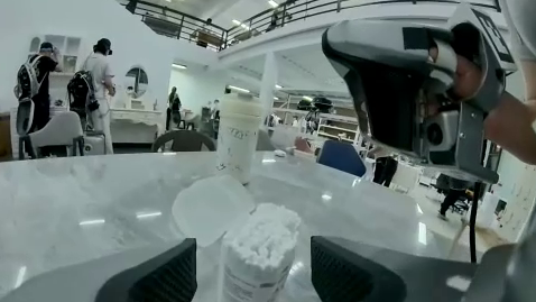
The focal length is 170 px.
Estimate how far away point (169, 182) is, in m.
0.33
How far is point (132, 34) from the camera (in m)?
2.25
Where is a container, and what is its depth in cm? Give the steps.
Location: (241, 112)
Endpoints: (219, 136), (256, 140)
Apparent size = √((256 − 219)² + (140 − 136)²) = 37 px
Real size ≈ 7.3 cm
Depth = focal length × real size / apparent size = 170 × 7.3 / 37 = 33.5 cm
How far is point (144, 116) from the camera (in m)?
2.60
